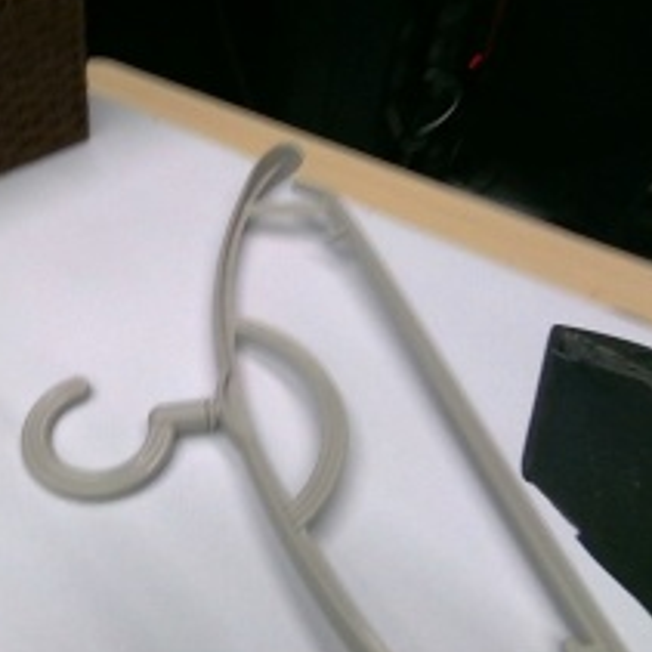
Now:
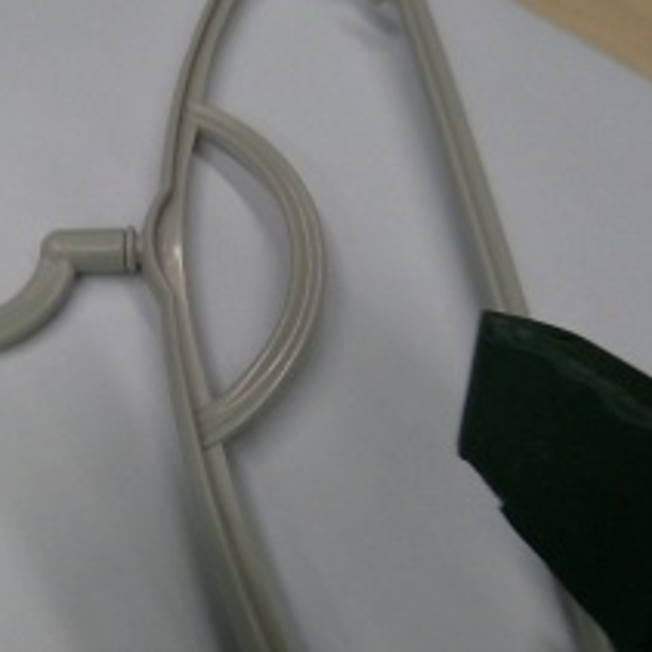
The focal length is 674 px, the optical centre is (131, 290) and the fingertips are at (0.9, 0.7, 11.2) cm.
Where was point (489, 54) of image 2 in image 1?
[416, 266]
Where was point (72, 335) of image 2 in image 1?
[178, 479]
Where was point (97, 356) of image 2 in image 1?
[201, 488]
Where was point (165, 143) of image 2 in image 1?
[214, 343]
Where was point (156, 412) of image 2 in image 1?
[251, 518]
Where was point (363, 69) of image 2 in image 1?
[332, 284]
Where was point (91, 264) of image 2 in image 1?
[185, 425]
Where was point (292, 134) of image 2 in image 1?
[298, 330]
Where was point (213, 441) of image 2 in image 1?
[299, 526]
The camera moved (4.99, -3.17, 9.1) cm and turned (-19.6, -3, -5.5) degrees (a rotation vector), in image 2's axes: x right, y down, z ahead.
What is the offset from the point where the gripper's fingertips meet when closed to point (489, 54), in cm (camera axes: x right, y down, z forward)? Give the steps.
Match in image 1: (416, 266)
Lens distortion: small
Corrected for the turn = (416, 266) rotated by (19.6, 3, 5.5) degrees = (493, 52)
Disparity in x = 493 − 489 = 4 px, too small to triangulate
Depth ≈ 25.9 cm
Right of the camera ≈ 13.9 cm
Down from the camera ≈ -9.2 cm
From the fingertips = (right, down, depth) − fingertips = (13.9, -9.2, 25.9) − (0.9, 0.7, 11.2) = (13.0, -9.9, 14.7) cm
If I closed now, would that point be between the fingertips? no
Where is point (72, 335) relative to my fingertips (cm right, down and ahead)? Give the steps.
Match in image 1: (178, 479)
Lens distortion: small
Corrected for the turn = (178, 479) rotated by (19.6, 3, 5.5) degrees = (205, 249)
Disparity in x = 205 − 72 = 133 px
Pixels from centre = 205 − 131 = 74 px
Depth = (focal length × move right − pixels from centre × move ahead) / disparity = (674 × 4.99 − 74 × 9.1) / 133 = (3363.26 − 673.4) / 133 = 2689.86 / 133 = 20.2 cm
Right of the camera = (x − centre x) × depth / focal length = (72 − 131) × 20.2 / 674 = -1.8 cm
Down from the camera = (y − centre y) × depth / focal length = (335 − 290) × 20.2 / 674 = 1.3 cm
From the fingertips = (right, down, depth) − fingertips = (-1.8, 1.3, 20.2) − (0.9, 0.7, 11.2) = (-2.7, 0.6, 9.0) cm
If I closed now, would that point be between the fingertips? no
